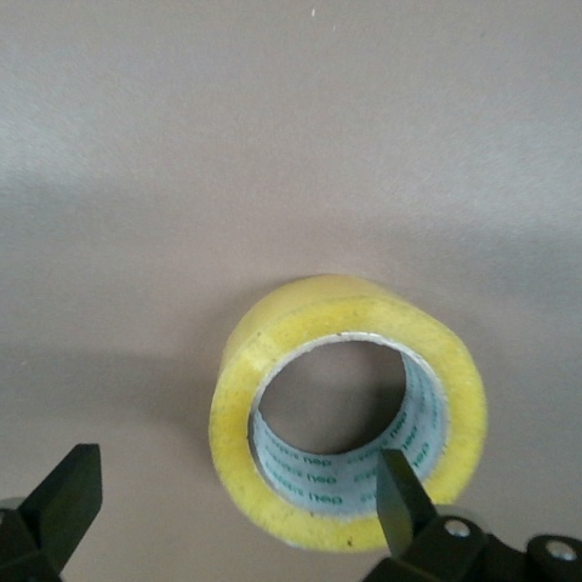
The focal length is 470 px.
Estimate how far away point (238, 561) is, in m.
0.249
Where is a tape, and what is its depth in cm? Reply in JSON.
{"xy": [312, 500], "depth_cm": 20.2}
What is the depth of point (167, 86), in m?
0.203
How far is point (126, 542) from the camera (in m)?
0.245
